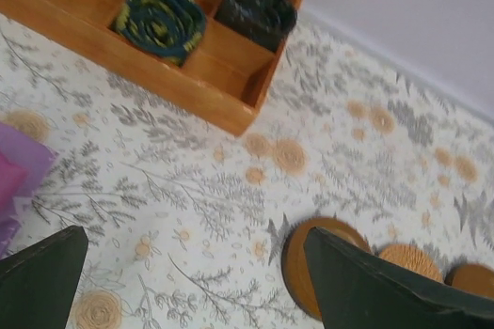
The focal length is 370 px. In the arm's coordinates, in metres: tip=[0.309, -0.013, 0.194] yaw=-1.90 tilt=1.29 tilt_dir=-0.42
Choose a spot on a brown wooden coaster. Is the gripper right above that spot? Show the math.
Brown wooden coaster: pixel (474, 278)
Spot straight below the gripper: (130, 292)
Gap right in the picture ≈ 0.402 m
Gap up in the picture ≈ 0.031 m
Picture right, in the arm's axes = (cos(yaw), sin(yaw)) = (cos(-1.90), sin(-1.90)) = (-0.323, -0.946)
Picture up, in the arm's axes = (-sin(yaw), cos(yaw)) = (0.946, -0.323)
Move = gap right × picture right + gap up × picture up = 0.402 × (-0.323, -0.946) + 0.031 × (0.946, -0.323) = (-0.101, -0.390) m
Target = tip + move = (0.309, -0.013) + (-0.101, -0.390) = (0.208, -0.403) m
Length of the move = √((-0.101)² + (-0.390)²) = 0.403 m
Lined up (within 0.02 m)? 0.403 ≥ 0.02, so no
